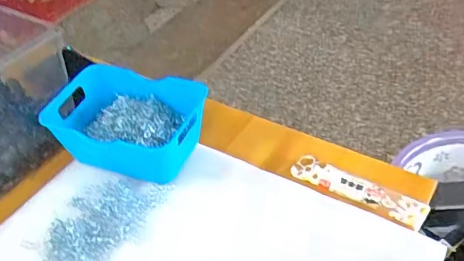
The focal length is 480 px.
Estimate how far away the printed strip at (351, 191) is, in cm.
45.8
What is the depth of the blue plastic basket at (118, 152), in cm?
50.6
